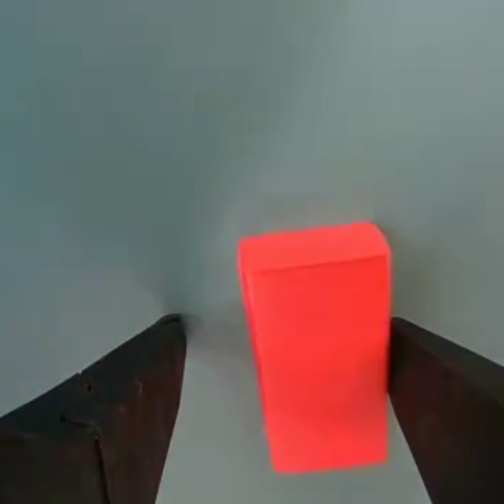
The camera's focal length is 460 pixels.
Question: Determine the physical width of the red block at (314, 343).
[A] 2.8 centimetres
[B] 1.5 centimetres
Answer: A

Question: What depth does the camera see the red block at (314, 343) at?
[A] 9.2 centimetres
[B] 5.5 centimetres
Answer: A

